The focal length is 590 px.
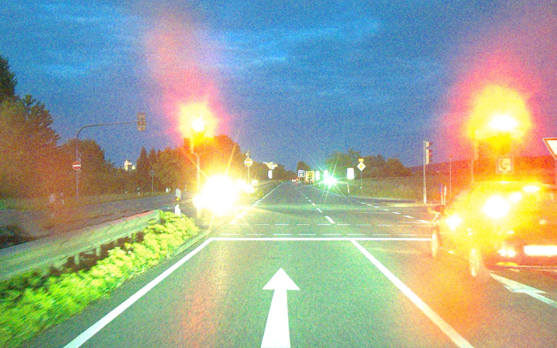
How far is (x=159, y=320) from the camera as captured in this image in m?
6.45

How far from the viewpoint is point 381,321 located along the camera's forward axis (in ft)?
20.7

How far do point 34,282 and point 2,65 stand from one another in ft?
154

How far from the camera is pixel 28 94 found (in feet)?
163

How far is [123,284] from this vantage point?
27.0 feet

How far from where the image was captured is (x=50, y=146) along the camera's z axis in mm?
47864

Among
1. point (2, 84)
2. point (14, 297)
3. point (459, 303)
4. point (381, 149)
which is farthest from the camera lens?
point (381, 149)

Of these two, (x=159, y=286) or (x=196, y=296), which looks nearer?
(x=196, y=296)

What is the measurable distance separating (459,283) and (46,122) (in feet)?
152

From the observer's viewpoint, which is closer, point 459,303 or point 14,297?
point 14,297

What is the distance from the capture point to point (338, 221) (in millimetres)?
21817

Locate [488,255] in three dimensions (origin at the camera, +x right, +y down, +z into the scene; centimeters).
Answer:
(303, 113, 847)

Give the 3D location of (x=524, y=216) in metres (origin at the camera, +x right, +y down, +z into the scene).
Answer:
(3.51, 0.58, 8.38)

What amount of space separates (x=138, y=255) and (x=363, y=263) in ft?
12.8

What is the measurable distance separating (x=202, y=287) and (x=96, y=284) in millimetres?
1632

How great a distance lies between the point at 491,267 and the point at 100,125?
1614 inches

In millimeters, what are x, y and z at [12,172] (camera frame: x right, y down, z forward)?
(-18346, -66, 41640)

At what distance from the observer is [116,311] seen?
663cm

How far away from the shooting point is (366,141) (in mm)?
56183

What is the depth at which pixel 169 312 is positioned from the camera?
21.9 ft

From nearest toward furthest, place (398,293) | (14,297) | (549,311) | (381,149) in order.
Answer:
(14,297)
(549,311)
(398,293)
(381,149)

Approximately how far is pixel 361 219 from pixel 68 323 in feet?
57.5
